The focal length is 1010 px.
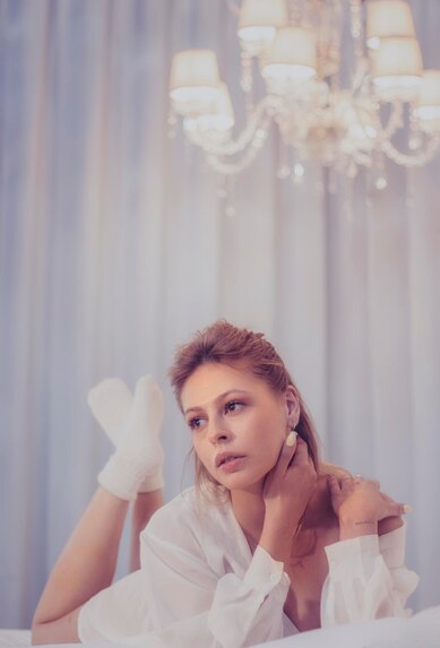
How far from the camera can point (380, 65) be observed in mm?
2737

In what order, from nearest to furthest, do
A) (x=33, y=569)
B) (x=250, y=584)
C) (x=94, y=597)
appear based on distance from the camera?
(x=250, y=584)
(x=94, y=597)
(x=33, y=569)

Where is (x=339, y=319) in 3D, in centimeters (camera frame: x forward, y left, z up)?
(372, -44, 2)

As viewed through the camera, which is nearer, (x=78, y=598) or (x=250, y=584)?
(x=250, y=584)

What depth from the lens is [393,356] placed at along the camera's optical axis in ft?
11.9

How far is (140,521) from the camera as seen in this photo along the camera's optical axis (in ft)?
8.20

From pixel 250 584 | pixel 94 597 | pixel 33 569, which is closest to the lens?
pixel 250 584

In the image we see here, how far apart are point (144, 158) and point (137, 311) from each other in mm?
559

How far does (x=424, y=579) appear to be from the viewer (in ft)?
11.6

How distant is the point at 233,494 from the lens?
1.73m

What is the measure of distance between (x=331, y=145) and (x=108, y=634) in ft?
5.50

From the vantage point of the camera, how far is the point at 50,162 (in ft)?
12.1

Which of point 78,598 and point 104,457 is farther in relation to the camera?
point 104,457

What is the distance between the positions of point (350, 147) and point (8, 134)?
50.6 inches

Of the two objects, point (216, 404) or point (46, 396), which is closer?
point (216, 404)

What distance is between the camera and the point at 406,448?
3.60m

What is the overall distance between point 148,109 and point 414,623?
9.51 feet

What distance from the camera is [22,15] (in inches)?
146

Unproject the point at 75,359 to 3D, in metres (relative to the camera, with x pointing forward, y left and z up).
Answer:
(3.59, 0.51, -0.12)

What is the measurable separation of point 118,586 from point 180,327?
1658 mm

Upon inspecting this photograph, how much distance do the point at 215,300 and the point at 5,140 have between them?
0.95m

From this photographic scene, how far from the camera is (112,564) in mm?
2331

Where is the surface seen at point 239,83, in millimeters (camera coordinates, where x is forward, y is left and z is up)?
(3724, -71, 888)
